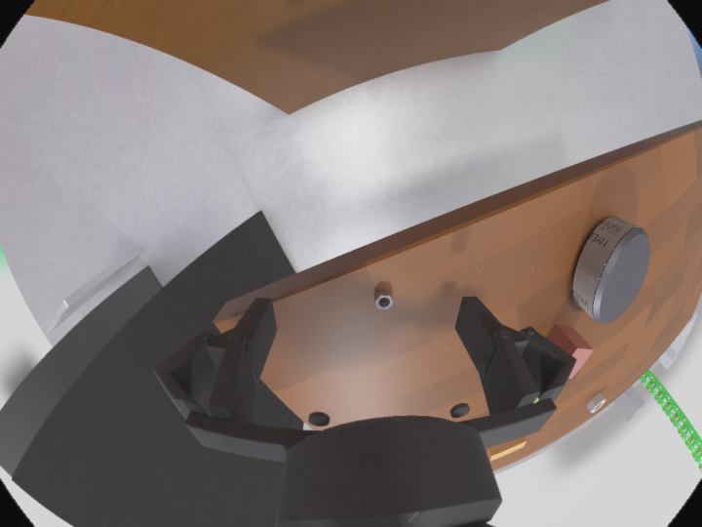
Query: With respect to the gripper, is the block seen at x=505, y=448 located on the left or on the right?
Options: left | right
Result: right
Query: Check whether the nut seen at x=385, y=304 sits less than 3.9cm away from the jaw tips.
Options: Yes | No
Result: Yes
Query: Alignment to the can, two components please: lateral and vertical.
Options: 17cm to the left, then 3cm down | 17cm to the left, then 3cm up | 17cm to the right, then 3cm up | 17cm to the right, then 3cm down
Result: 17cm to the right, then 3cm up
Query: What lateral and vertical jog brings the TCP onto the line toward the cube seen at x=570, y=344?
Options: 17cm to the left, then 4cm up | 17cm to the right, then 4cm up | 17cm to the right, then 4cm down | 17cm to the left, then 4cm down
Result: 17cm to the right, then 4cm down
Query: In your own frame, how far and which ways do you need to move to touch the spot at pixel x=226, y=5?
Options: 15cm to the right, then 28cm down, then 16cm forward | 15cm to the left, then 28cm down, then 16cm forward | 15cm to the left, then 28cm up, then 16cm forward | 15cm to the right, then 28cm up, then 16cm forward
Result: 15cm to the left, then 28cm up, then 16cm forward
